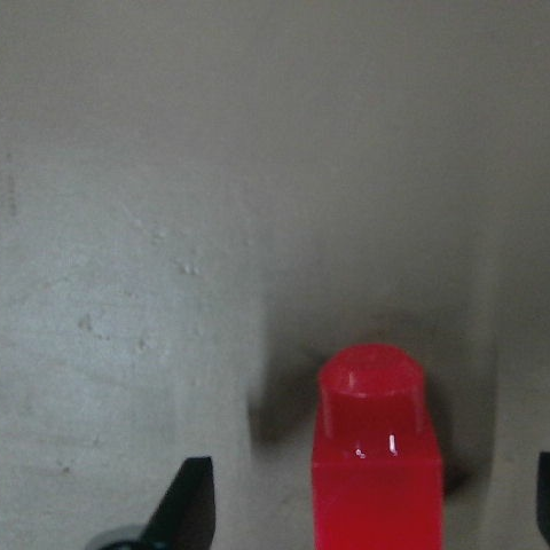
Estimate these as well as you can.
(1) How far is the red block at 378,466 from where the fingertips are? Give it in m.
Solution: 0.035
